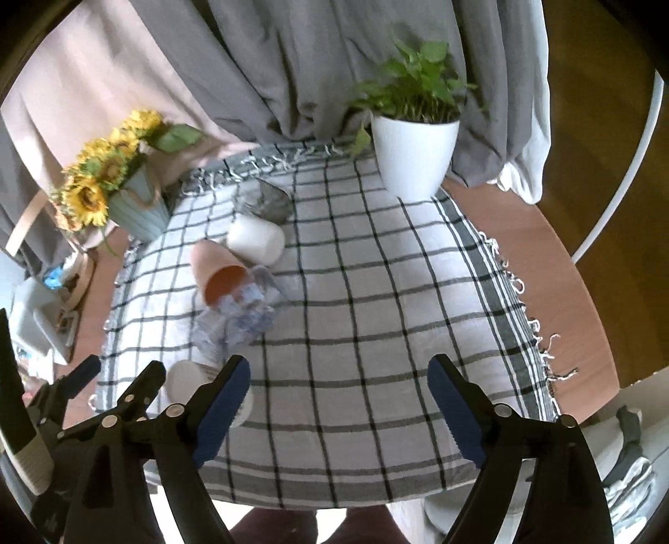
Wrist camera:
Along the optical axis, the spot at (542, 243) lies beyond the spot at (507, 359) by 8.9 centimeters.
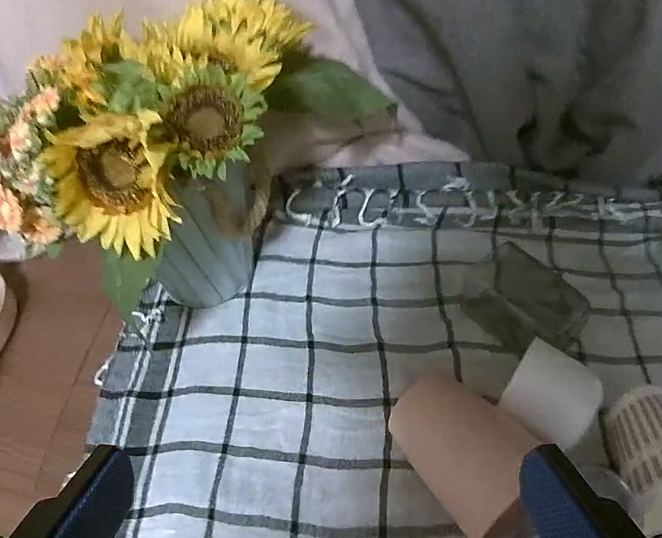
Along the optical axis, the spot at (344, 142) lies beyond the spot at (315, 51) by 9.9 centimeters.
